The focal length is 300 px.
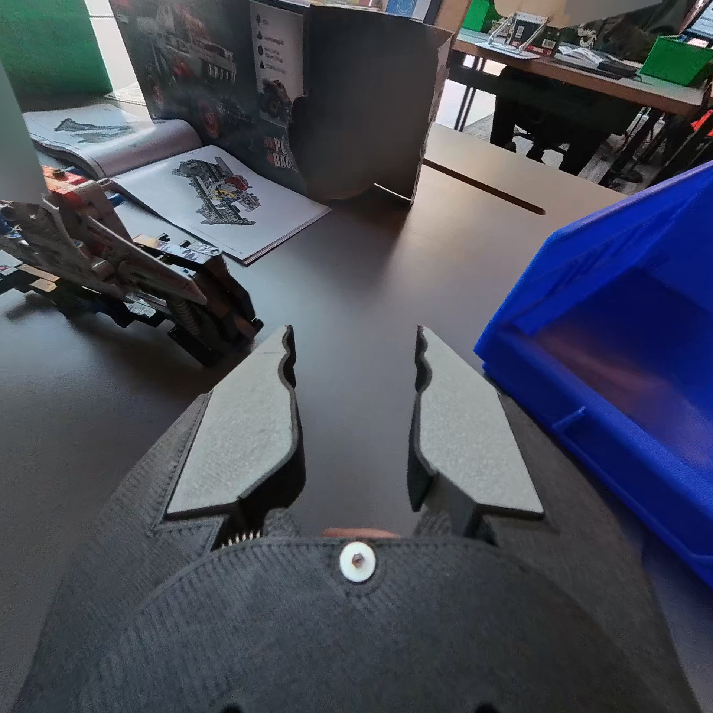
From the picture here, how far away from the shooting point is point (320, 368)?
20.6cm

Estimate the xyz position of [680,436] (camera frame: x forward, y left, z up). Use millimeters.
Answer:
(206, -222, -55)

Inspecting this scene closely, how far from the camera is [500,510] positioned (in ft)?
0.203

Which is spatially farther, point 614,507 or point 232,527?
point 614,507

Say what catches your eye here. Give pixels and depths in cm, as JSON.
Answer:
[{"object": "partly built lego model", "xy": [116, 270], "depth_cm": 14.8}, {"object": "booklet", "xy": [216, 200], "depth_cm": 30.8}, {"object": "blue bin", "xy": [617, 347], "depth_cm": 25.0}]

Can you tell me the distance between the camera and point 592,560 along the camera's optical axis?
5.4 centimetres

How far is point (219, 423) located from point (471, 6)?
7.167 feet

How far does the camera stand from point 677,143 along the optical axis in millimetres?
2478

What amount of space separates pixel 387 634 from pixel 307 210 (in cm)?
34.2

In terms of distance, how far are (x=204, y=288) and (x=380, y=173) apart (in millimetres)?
256

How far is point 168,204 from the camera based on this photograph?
11.51 inches

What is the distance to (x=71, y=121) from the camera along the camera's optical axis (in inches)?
14.40

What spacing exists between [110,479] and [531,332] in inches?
11.32

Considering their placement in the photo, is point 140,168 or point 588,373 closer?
point 588,373

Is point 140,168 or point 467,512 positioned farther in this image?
point 140,168

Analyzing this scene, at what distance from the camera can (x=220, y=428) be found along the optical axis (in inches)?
3.13

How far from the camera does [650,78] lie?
3.930 feet

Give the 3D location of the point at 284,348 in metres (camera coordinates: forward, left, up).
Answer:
(0.113, 0.027, 0.003)
